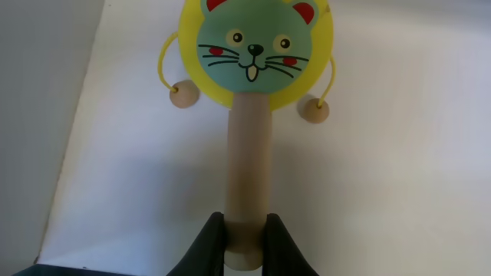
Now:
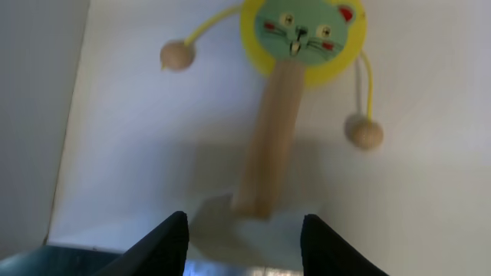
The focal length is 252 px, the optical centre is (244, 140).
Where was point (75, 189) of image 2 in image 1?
[72, 217]
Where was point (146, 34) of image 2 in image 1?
[147, 78]
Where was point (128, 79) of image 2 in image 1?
[128, 117]
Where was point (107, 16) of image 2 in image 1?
[112, 61]
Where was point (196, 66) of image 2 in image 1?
[190, 108]
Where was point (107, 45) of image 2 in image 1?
[111, 86]
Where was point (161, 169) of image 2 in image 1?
[154, 200]
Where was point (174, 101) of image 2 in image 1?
[169, 138]
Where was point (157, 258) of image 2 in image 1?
on the gripper
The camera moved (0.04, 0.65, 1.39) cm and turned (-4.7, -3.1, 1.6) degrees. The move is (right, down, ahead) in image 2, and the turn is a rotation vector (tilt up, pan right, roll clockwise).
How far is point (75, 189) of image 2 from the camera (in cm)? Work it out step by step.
In image 1: (72, 217)
Lens distortion: small
Without the rotation = (72, 217) rotated by (4.7, 3.1, -1.6) degrees = (96, 197)
Parallax in x = 96 - 75 = 21 px
Pixels from centre = 96 - 244 = -148 px
Depth = (focal length · move right - pixels from centre · move ahead) / parallax = (252 · 0.04 - (-148) · 1.39) / 21 = (10.08 - (-205.72)) / 21 = 215.8 / 21 = 10.3 cm
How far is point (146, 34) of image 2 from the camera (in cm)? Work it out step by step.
In image 1: (147, 78)
Lens distortion: small
Without the rotation = (147, 78) rotated by (4.7, 3.1, -1.6) degrees = (158, 60)
Parallax in y = 60 - 34 = 26 px
Pixels from centre = 60 - 140 = -80 px
Depth = (focal length · move down - pixels from centre · move ahead) / parallax = (252 · 0.65 - (-80) · 1.39) / 26 = (163.8 - (-111.2)) / 26 = 275 / 26 = 10.6 cm
